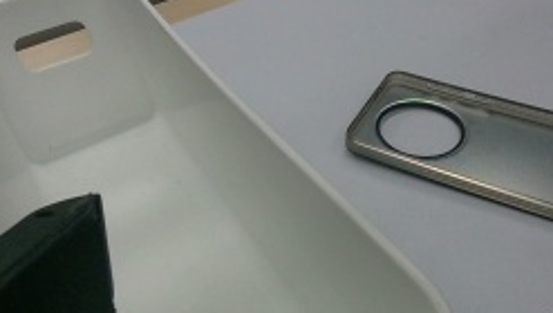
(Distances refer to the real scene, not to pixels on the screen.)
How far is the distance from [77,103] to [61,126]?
0.057 ft

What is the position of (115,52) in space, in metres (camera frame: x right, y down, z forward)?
(-0.097, -0.063, 0.302)

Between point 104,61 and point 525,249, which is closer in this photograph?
point 525,249

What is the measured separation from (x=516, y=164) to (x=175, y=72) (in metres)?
0.193

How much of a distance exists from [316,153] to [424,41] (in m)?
0.151

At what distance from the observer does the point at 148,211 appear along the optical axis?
26.9 cm

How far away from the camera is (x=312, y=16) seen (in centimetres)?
42.7

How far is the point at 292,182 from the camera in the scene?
0.164 m

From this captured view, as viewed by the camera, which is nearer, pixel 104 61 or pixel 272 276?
pixel 272 276

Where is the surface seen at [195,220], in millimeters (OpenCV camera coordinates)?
(-43, 34, 260)

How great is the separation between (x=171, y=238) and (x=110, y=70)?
11.9 centimetres

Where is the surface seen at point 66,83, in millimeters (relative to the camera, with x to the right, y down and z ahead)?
(-126, -43, 298)

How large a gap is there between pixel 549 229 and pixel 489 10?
23.7cm

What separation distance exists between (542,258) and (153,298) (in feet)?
0.609

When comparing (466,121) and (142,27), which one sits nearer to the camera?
(142,27)

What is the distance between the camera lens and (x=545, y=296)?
0.209 m

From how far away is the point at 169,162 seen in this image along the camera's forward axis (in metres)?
0.297

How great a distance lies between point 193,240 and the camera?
25.0cm

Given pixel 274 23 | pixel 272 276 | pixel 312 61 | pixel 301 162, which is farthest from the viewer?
pixel 274 23

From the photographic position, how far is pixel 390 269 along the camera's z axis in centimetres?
12.7

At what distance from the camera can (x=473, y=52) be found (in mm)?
360

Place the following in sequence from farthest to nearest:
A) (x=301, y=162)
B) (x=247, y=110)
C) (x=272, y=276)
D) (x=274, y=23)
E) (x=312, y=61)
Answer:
(x=274, y=23)
(x=312, y=61)
(x=272, y=276)
(x=247, y=110)
(x=301, y=162)

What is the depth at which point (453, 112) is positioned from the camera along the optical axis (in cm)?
30.9
